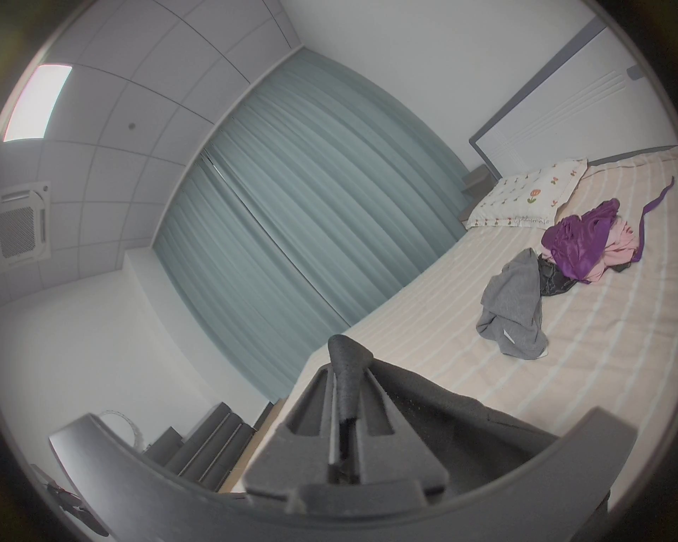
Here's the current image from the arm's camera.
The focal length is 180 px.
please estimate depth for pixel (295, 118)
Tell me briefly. The distance from the camera to pixel (295, 118) is 4.5 feet.
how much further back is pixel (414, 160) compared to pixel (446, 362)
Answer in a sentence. Taking pixel (446, 362) as the reference, pixel (414, 160) is farther away by 2.9 feet.
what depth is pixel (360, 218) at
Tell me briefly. By my estimate, pixel (360, 218) is 4.8 feet from the camera.
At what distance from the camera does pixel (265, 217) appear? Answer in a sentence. The estimated depth of pixel (265, 217) from the camera is 5.2 feet.
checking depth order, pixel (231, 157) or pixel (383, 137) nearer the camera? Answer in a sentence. Of the two, pixel (231, 157) and pixel (383, 137), the one nearest the camera is pixel (383, 137).
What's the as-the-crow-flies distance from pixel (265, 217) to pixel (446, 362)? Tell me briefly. As the crow flies, pixel (265, 217) to pixel (446, 362) is 5.6 feet.
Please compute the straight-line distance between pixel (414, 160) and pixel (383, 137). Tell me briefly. The distance separating pixel (414, 160) and pixel (383, 137) is roughly 1.1 feet.
